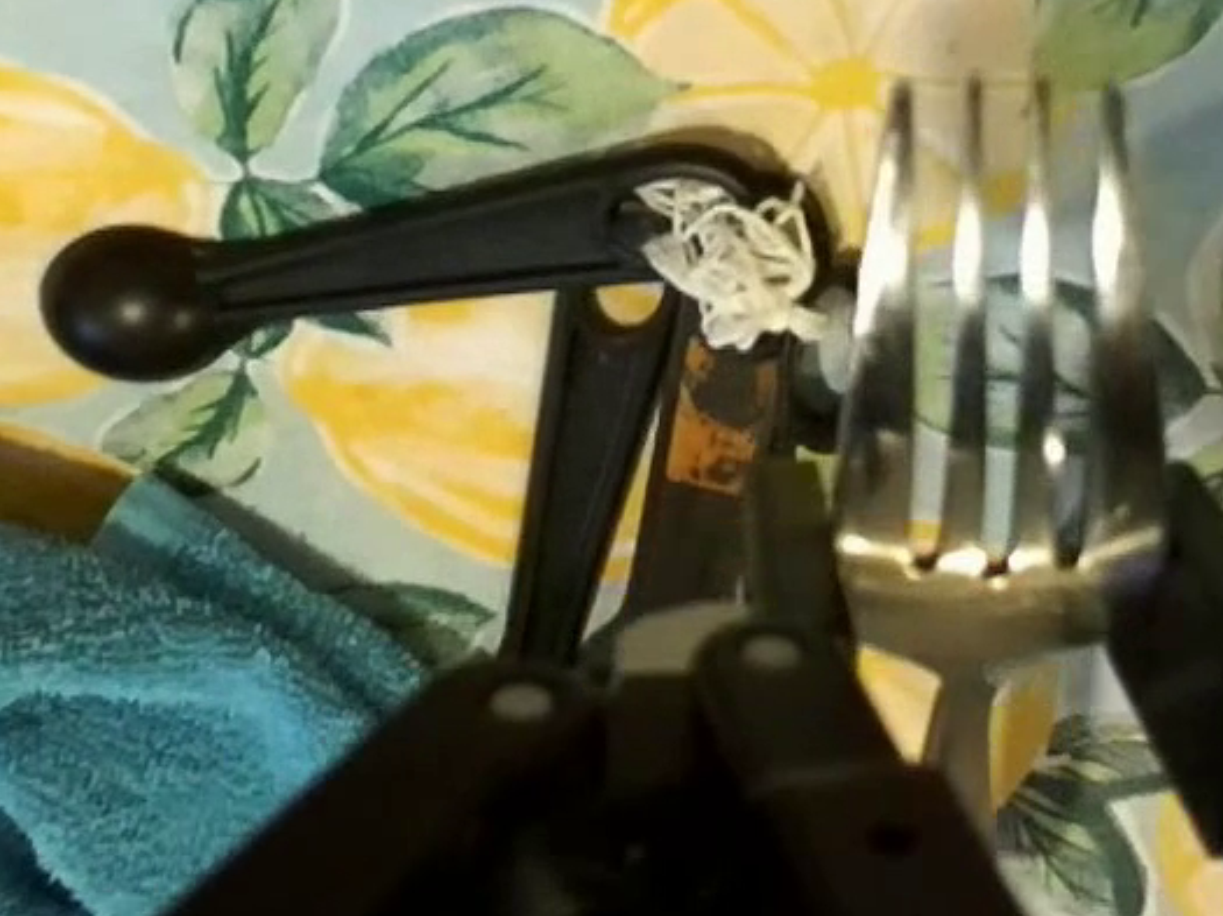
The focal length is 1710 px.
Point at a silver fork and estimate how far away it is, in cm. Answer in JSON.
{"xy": [977, 604], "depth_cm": 16.9}
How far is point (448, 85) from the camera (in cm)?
28.7
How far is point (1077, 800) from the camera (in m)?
0.334
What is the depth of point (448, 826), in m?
0.105
